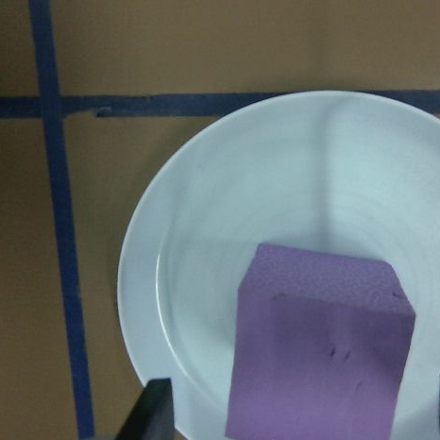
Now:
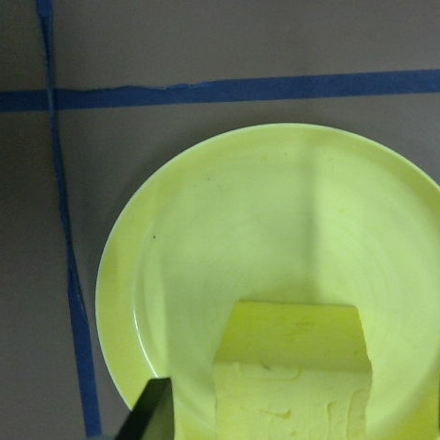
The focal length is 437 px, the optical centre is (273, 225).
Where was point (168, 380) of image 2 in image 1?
on the gripper
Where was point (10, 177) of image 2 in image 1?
out of view
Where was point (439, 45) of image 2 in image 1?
out of view
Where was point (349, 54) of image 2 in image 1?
out of view
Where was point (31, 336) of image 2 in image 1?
out of view
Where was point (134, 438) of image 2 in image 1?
on the gripper
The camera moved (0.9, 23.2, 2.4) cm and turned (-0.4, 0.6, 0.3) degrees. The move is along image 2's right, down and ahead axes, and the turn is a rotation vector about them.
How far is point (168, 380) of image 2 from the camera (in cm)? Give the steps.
Match in image 1: it moves with the camera, so can't triangulate
Depth by eye ≈ 14.1 cm
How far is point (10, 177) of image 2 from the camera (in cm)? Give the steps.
Match in image 1: out of view, so can't triangulate
Depth by eye ≈ 24.1 cm
